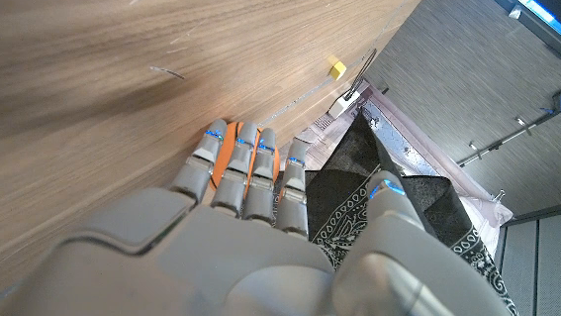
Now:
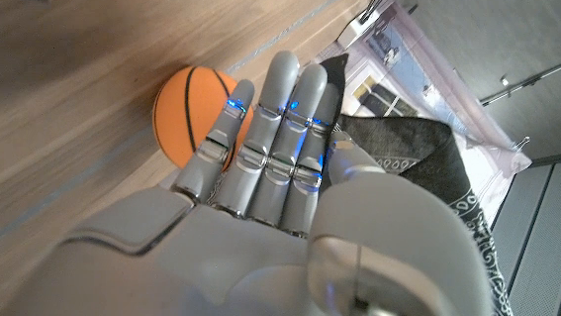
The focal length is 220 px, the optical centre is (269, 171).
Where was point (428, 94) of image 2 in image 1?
[409, 154]
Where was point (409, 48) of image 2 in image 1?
[386, 118]
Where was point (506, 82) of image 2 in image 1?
[474, 147]
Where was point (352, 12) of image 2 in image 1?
[338, 92]
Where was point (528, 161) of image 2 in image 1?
[510, 213]
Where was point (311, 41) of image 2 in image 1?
[309, 111]
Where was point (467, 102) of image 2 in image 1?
[443, 160]
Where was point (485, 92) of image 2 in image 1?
[459, 155]
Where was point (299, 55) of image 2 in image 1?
[299, 122]
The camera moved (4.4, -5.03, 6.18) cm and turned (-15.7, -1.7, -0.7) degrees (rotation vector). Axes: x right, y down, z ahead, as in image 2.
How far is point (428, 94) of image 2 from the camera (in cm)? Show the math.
Match in image 1: (409, 154)
Lens distortion: small, but non-square pixels can throw off triangulation
Depth ≈ 88.9 cm
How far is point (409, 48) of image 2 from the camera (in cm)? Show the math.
Match in image 1: (386, 118)
Lens distortion: small, but non-square pixels can throw off triangulation
Depth ≈ 87.8 cm
